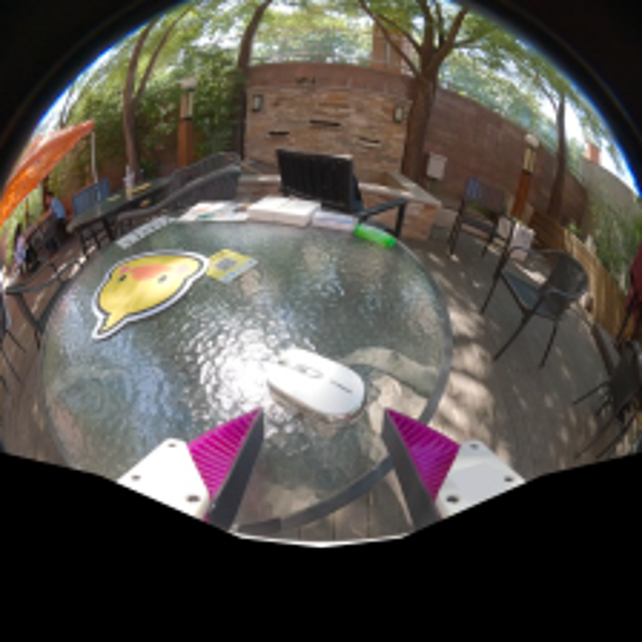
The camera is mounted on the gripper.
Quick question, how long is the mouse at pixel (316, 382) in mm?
98mm
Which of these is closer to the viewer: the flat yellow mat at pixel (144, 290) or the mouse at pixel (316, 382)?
the mouse
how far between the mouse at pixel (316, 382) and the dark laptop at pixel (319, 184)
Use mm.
1015mm
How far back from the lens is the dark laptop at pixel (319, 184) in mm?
1002mm
